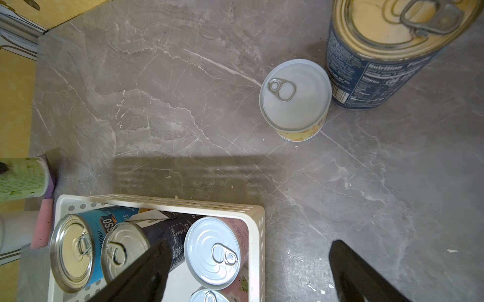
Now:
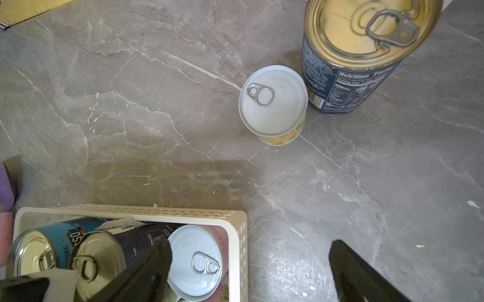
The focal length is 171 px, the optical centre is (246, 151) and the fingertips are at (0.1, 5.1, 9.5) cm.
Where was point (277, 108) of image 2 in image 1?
[299, 103]
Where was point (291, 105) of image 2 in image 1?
[313, 100]
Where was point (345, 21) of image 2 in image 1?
[376, 9]
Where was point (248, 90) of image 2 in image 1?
[269, 85]
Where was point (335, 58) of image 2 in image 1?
[365, 48]
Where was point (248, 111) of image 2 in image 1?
[269, 106]
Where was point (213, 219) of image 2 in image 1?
[233, 212]
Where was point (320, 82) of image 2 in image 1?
[345, 75]
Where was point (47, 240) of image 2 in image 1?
[84, 225]
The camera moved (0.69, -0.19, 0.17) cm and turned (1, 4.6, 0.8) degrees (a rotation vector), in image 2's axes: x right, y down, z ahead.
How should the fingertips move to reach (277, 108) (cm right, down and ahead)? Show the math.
Same point in image 1: (299, 103)
Lens distortion: small
Without the rotation = (299, 103) rotated by (-1, -4.6, -0.8) degrees = (283, 107)
Parallax in x = 283 − 277 = 6 px, too small to triangulate
Depth ≈ 18.7 cm
Right of the camera ≈ 3.5 cm
Down from the camera ≈ -4.4 cm
From the fingertips = (right, down, depth) − fingertips = (3.5, -4.4, 18.7) − (0.1, 5.1, 9.5) = (3.4, -9.5, 9.2) cm
Between the fingers? no
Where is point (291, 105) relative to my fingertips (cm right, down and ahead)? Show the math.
Same point in image 1: (313, 100)
Lens distortion: small
Without the rotation = (313, 100) rotated by (-1, -4.6, -0.8) degrees = (297, 104)
Parallax in x = 297 − 291 = 6 px, too small to triangulate
Depth ≈ 18.3 cm
Right of the camera ≈ 4.9 cm
Down from the camera ≈ -4.6 cm
From the fingertips = (right, down, depth) − fingertips = (4.9, -4.6, 18.3) − (0.1, 5.1, 9.5) = (4.8, -9.7, 8.8) cm
Between the fingers? no
